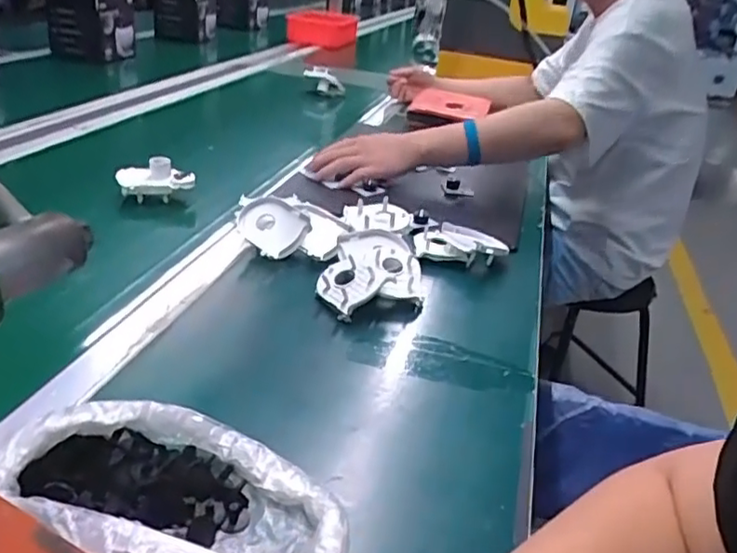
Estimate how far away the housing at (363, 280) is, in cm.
69.3
